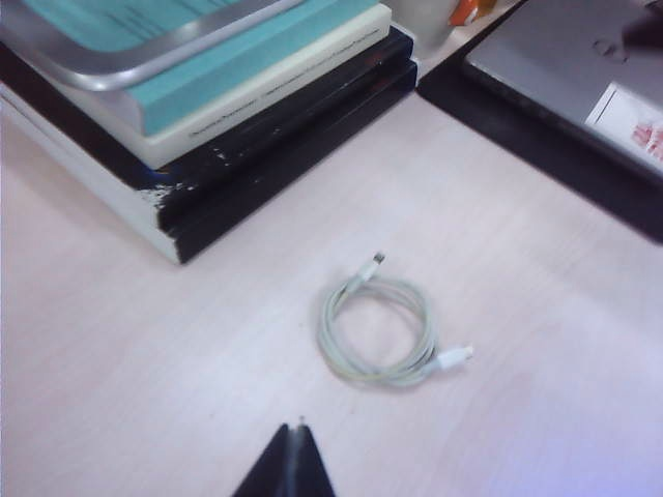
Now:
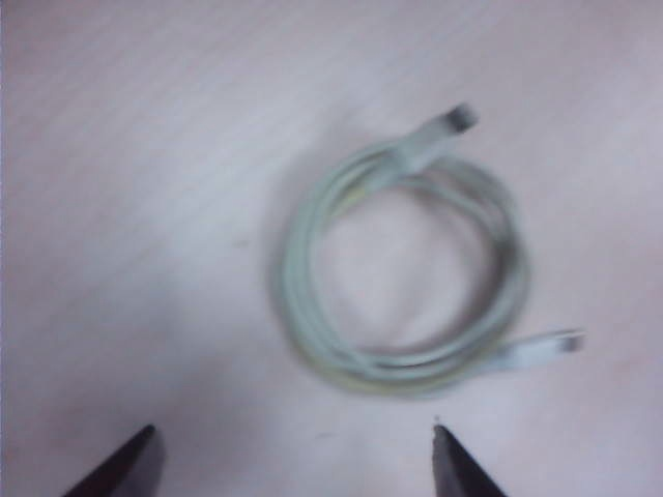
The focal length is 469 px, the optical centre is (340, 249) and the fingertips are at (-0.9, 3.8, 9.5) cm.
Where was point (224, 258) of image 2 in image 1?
[293, 331]
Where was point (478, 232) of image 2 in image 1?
[410, 311]
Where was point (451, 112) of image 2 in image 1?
[375, 255]
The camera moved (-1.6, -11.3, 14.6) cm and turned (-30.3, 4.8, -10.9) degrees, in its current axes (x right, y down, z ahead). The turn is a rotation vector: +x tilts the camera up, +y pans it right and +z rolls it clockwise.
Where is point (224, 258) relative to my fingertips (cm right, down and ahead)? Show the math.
Match in image 1: (293, 331)
Lens distortion: small
With the camera's turn undone = (293, 331) rotated by (30.3, -4.8, 10.9) degrees = (258, 60)
Shift in y = 60 - 258 = -198 px
Pixels from centre = 60 - 249 = -189 px
Depth = (focal length * move down - pixels from centre * move ahead) / shift = (469 * (-11.3) - (-189) * 14.6) / (-198) = (-5299.7 - (-2759.4)) / (-198) = -2540.3 / (-198) = 12.8 cm
Right of the camera = (x - centre x) * depth / focal length = (224 - 340) * 12.8 / 469 = -3.2 cm
Down from the camera = (y - centre y) * depth / focal length = (258 - 249) * 12.8 / 469 = 0.2 cm
Offset = (right, down, depth) - fingertips = (-3.2, 0.2, 12.8) - (-0.9, 3.8, 9.5) = (-2.3, -3.6, 3.3) cm
If I closed now, would that point be between the fingertips? no
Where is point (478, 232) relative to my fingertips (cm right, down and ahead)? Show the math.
Match in image 1: (410, 311)
Lens distortion: small
With the camera's turn undone = (410, 311) rotated by (30.3, -4.8, 10.9) degrees = (384, 64)
Shift in y = 64 - 232 = -168 px
Pixels from centre = 64 - 249 = -185 px
Depth = (focal length * move down - pixels from centre * move ahead) / shift = (469 * (-11.3) - (-185) * 14.6) / (-168) = (-5299.7 - (-2701)) / (-168) = -2598.7 / (-168) = 15.5 cm
Right of the camera = (x - centre x) * depth / focal length = (478 - 340) * 15.5 / 469 = 4.6 cm
Down from the camera = (y - centre y) * depth / focal length = (232 - 249) * 15.5 / 469 = -0.6 cm
Offset = (right, down, depth) - fingertips = (4.6, -0.6, 15.5) - (-0.9, 3.8, 9.5) = (5.5, -4.4, 6.0) cm
If I closed now, would that point be between the fingertips? no
